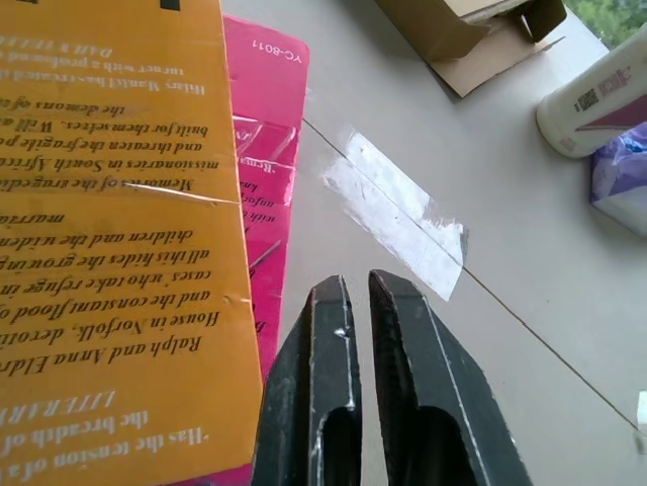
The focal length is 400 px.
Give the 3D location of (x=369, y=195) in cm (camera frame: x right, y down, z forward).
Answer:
(3.3, -3.0, 25.5)

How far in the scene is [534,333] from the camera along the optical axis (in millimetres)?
276

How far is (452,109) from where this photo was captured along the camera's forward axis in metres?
0.325

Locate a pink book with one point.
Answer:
(269, 152)

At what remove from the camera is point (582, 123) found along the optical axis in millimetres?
334

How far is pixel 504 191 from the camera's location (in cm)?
32.0

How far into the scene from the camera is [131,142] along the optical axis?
123mm

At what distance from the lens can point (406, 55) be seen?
0.322 m

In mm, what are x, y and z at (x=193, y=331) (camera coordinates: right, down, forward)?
(-34, 24, 110)

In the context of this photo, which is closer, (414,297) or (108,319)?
(414,297)

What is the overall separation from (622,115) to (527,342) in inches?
7.84

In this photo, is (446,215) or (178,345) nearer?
(178,345)

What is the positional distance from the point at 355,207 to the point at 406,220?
1.52 inches

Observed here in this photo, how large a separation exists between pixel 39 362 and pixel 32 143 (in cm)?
6.2

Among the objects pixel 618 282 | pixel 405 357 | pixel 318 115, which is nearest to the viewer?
pixel 405 357

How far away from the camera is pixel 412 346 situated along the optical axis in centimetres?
6.7

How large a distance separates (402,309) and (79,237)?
0.294 feet

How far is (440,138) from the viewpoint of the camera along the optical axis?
307mm
